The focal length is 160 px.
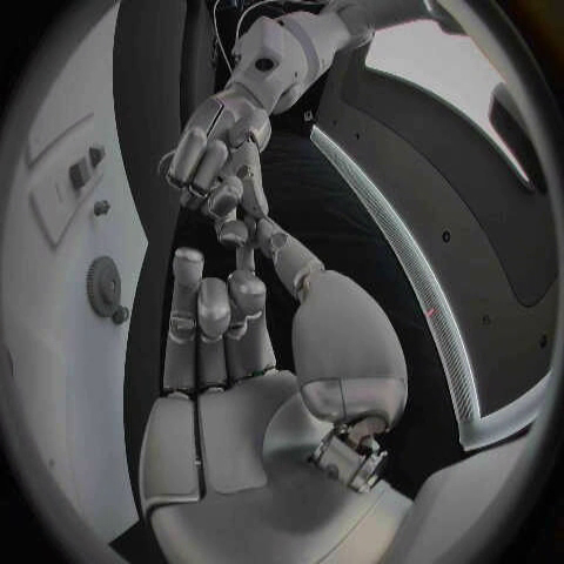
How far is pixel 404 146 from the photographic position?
1.216 metres

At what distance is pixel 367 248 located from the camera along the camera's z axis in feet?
4.006

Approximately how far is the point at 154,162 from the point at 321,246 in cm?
103.7

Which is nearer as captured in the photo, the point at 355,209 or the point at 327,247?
the point at 327,247

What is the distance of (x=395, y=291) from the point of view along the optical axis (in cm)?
106.4

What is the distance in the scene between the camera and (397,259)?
4.188 ft

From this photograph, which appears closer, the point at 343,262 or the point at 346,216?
the point at 343,262

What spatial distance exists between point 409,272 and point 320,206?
97.5 cm

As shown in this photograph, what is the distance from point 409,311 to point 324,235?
2.822ft

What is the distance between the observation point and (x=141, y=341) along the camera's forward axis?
22.1 cm

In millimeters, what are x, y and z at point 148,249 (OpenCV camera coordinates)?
(-286, -55, 273)

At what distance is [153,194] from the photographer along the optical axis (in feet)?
0.906

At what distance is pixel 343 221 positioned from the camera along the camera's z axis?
1.323m

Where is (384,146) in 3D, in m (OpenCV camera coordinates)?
(1.323, -1.350, 1.437)

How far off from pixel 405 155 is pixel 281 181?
58.75 inches

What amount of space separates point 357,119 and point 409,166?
0.937 metres

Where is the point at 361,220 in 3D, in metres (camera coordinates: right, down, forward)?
(0.827, -0.489, 1.413)

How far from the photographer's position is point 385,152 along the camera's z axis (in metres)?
1.450

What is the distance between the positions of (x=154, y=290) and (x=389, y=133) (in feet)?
7.935

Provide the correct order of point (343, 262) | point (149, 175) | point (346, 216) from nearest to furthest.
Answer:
point (149, 175), point (343, 262), point (346, 216)

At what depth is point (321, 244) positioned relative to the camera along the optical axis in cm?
110.9

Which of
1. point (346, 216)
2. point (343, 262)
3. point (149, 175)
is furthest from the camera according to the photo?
point (346, 216)

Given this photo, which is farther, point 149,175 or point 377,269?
point 377,269
